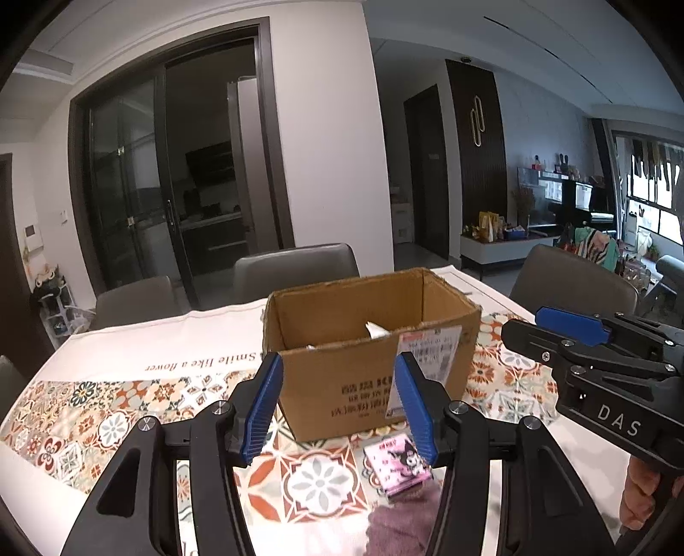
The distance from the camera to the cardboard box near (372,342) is 9.3 inches.
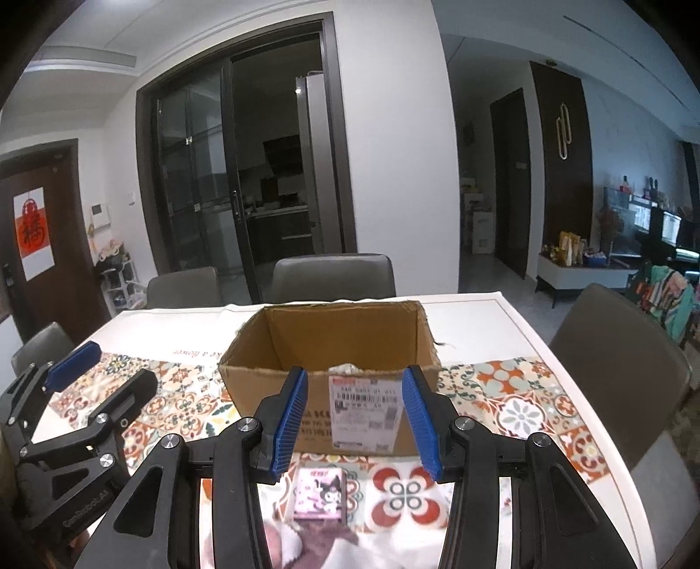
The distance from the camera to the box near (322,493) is 9.2 inches.
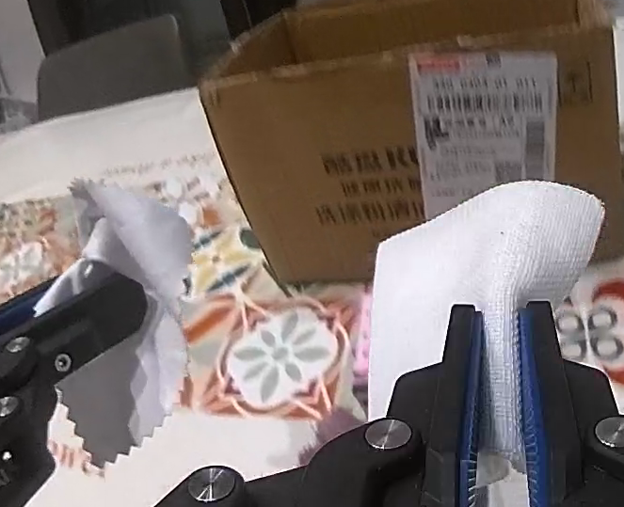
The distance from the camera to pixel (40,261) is 22.2 inches.
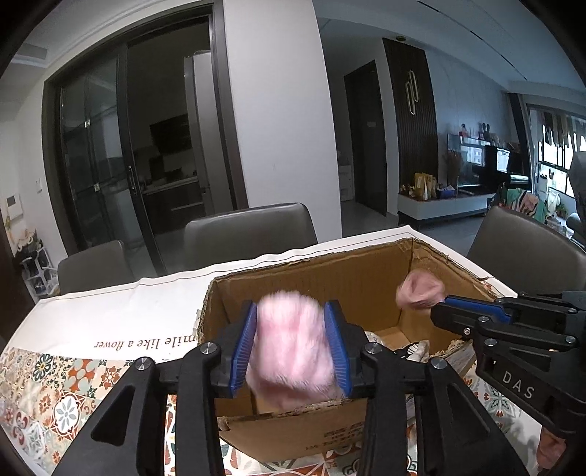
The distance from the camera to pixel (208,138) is 48.9 inches.
